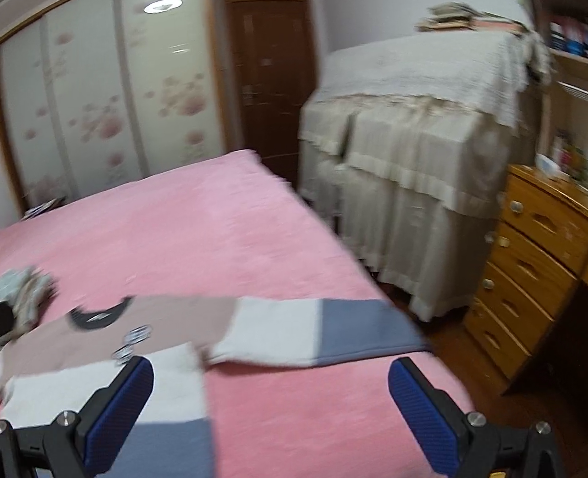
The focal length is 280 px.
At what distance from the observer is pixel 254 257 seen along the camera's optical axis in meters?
0.605

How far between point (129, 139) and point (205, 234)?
1.819m

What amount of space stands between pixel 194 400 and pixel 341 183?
1322mm

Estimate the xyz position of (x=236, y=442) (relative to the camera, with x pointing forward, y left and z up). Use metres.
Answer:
(0.265, 0.065, -0.241)

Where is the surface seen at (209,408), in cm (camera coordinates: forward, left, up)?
(30.7, 10.9, -22.0)

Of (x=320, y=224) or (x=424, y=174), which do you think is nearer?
(x=320, y=224)

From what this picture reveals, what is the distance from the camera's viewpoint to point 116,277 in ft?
1.934

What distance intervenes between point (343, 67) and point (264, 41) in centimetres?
138.2

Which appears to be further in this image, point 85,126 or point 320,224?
point 85,126

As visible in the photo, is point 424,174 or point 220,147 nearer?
point 424,174

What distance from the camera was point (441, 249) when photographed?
88.8 centimetres

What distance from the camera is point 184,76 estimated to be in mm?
1842

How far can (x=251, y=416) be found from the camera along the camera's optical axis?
0.297m

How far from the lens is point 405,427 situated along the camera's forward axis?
26.0 centimetres

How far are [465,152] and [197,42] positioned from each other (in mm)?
2075

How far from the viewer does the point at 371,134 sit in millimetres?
1169

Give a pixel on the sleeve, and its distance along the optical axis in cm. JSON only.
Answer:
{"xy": [315, 331], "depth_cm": 41.0}

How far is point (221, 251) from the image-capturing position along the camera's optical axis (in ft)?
2.096
